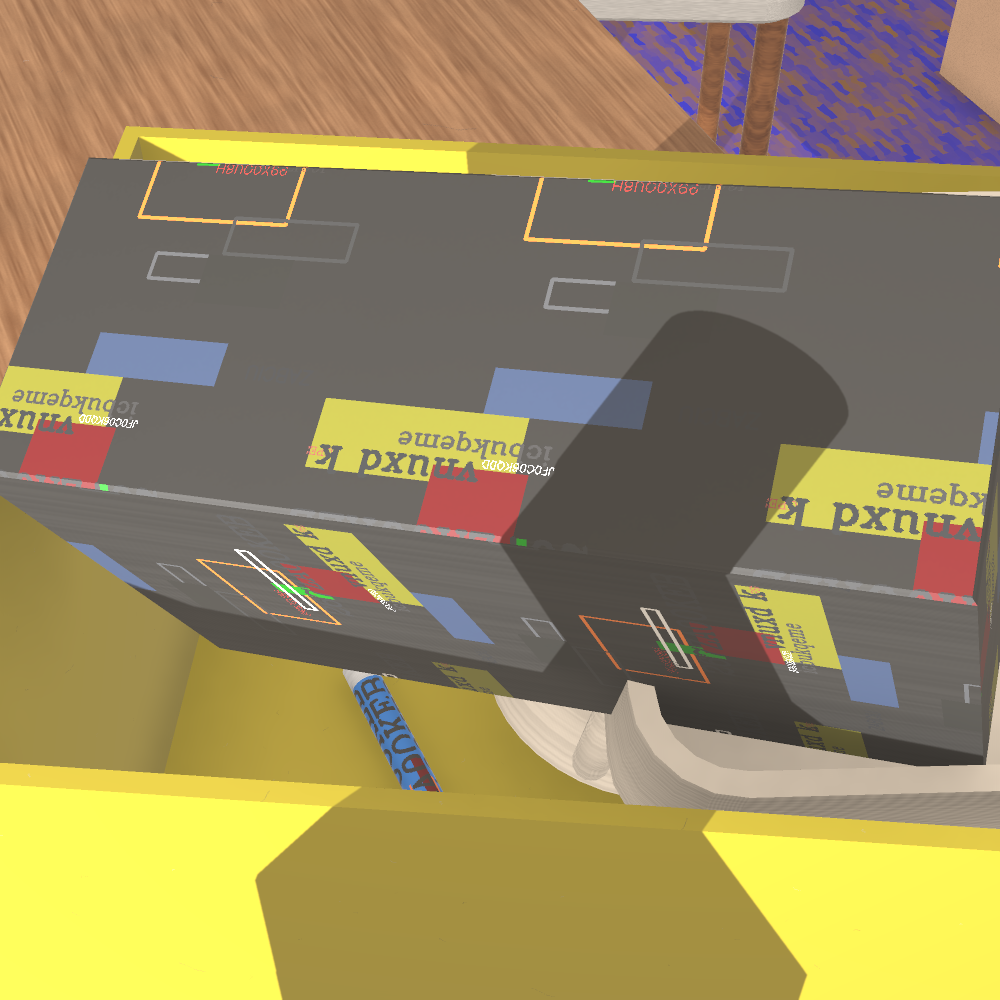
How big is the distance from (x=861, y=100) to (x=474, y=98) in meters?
1.507

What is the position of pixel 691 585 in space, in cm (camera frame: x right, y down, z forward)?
(2.9, 1.3, 23.6)

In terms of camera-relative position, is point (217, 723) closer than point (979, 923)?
No

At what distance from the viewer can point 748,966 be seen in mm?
303

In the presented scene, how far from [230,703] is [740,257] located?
288 millimetres

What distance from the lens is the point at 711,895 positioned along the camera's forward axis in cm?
28.3

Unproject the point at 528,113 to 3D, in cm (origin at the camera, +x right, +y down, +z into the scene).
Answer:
(1.3, -17.8, 71.4)

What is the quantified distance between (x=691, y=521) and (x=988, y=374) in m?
0.048

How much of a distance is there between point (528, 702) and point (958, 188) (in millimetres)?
179

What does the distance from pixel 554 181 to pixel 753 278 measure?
0.041 metres

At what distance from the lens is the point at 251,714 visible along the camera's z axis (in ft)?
1.586

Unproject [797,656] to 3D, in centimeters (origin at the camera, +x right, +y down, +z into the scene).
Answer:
(5.0, 2.6, 25.8)

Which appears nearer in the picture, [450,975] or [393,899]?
[393,899]

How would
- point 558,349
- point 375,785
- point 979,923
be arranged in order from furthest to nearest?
point 375,785 > point 979,923 > point 558,349

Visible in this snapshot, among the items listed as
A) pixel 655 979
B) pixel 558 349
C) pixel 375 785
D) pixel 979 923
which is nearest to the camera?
pixel 558 349

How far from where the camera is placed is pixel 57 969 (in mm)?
328

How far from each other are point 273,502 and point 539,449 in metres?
0.045

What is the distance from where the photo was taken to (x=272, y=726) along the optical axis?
1.576ft

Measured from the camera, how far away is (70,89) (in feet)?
2.380

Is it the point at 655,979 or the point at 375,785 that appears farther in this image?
the point at 375,785

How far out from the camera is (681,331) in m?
0.244

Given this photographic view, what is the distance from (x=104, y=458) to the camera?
0.267 m

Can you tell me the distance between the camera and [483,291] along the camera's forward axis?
25.8 centimetres
